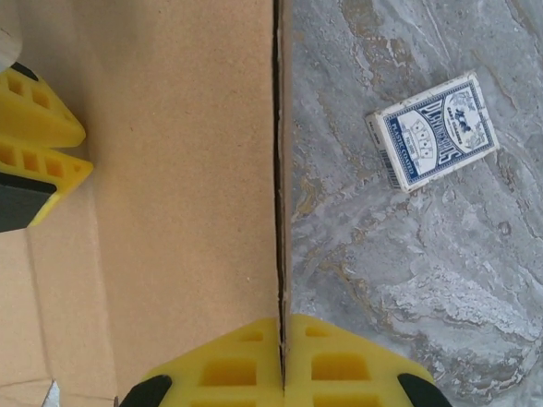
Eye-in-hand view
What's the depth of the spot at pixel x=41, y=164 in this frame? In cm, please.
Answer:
16.4
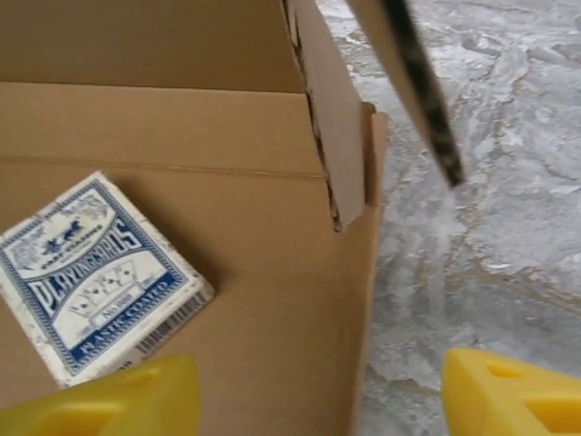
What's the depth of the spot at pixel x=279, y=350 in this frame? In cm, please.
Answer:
20.4
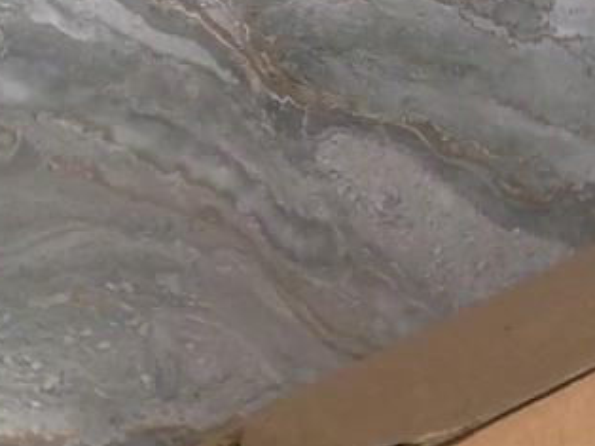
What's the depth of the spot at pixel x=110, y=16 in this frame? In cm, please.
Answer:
32.0
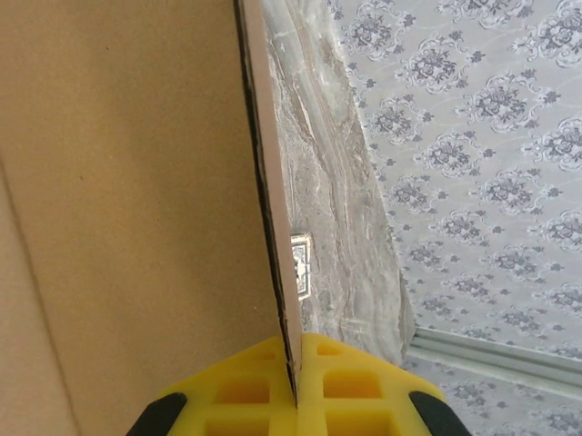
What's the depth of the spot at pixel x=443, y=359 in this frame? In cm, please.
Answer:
64.6
